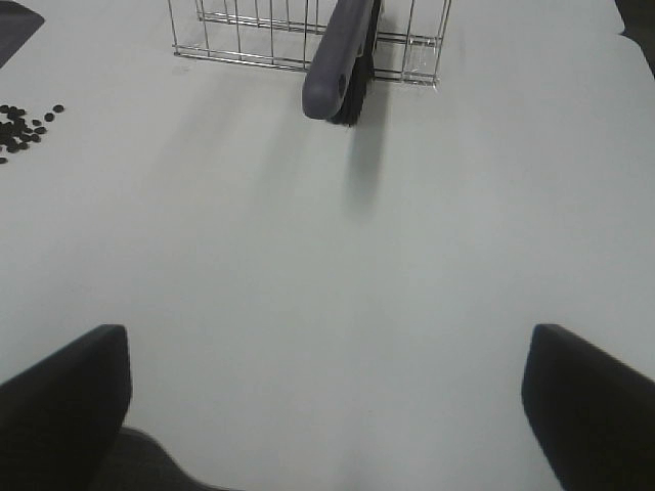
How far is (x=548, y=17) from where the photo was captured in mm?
666

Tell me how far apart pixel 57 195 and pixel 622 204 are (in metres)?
0.495

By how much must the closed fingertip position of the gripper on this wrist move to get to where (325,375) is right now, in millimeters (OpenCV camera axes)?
(-1, 70, 229)

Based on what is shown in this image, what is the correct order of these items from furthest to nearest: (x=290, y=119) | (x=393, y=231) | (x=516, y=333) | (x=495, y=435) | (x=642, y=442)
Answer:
(x=290, y=119), (x=393, y=231), (x=516, y=333), (x=495, y=435), (x=642, y=442)

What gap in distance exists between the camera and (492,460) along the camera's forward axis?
12.62 inches

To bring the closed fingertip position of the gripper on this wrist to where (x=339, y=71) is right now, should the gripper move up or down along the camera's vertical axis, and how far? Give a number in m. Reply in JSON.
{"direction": "up", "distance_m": 0.139}

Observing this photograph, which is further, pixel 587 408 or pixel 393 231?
pixel 393 231

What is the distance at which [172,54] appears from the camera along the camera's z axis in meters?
0.581

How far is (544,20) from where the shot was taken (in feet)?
2.173

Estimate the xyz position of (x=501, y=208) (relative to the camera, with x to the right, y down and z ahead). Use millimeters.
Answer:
(154, -17, 454)

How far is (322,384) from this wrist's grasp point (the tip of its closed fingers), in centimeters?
23.7

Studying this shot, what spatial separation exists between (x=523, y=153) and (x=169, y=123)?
1.141 feet

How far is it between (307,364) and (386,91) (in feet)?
1.070

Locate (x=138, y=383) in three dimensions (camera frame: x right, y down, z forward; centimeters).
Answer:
(-12.5, 10.3, 34.1)

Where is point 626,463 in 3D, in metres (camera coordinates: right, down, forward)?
(0.049, 0.039, 0.084)

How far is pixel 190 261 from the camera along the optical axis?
403 mm

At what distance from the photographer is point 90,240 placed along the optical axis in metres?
0.412

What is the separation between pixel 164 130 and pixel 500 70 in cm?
37.8

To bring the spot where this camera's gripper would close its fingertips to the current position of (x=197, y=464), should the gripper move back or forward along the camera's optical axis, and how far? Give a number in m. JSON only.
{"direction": "forward", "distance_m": 0.191}

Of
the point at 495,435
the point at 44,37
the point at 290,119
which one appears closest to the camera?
the point at 495,435

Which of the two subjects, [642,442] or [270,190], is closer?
[642,442]

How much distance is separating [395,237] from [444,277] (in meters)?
0.053

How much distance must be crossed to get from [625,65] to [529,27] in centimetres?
12.3

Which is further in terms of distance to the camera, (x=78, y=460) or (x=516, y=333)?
(x=516, y=333)

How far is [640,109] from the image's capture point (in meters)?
0.550

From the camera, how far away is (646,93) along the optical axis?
56.9cm

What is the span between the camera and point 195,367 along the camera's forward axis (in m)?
0.349
